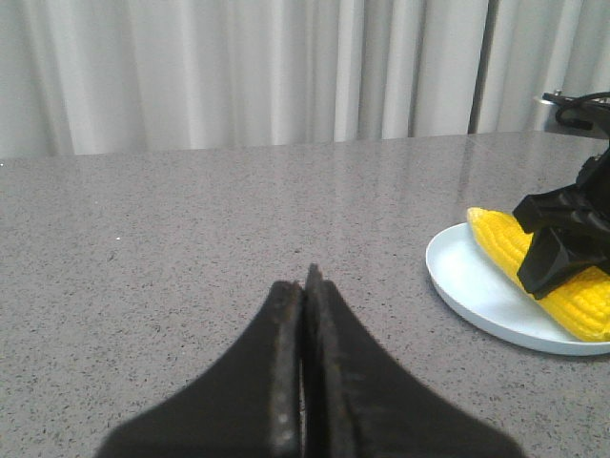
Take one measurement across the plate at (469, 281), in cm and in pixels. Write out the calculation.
Real span: about 14.7 cm
Edge pixels: (430, 242), (564, 354)
Span in the image = sqrt((564 - 430)^2 + (354 - 242)^2) = 175 px
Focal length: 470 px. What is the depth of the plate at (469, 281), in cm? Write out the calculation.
Distance from the camera = focal length * real span / span in the image = 470 * 14.7 / 175 = 39.5 cm
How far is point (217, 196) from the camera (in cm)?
58.7
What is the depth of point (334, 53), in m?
0.741
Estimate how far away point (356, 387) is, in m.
0.071
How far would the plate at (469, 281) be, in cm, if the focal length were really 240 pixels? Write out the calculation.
Distance from the camera = focal length * real span / span in the image = 240 * 14.7 / 175 = 20.2 cm
